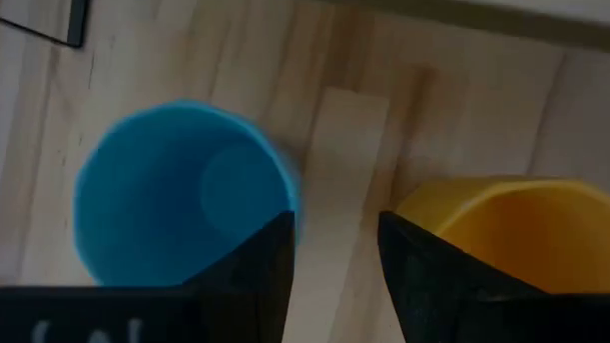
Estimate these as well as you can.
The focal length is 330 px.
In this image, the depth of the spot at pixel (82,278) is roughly 22.6 cm.
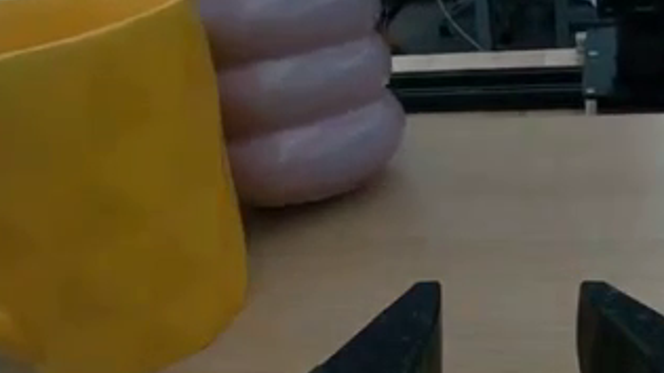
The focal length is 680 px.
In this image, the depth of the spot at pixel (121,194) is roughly 18.2 cm.
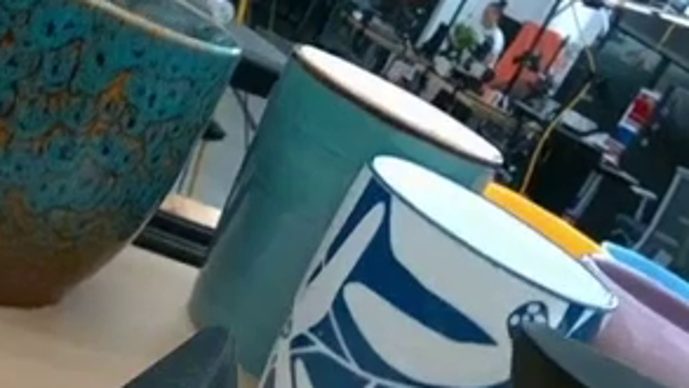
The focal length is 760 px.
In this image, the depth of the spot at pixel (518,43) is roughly 474.5 cm.
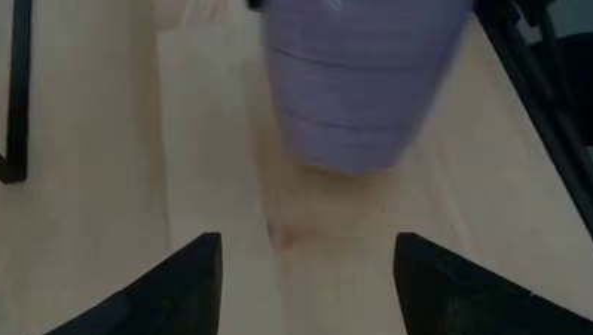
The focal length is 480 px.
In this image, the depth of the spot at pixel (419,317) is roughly 9.3 cm.
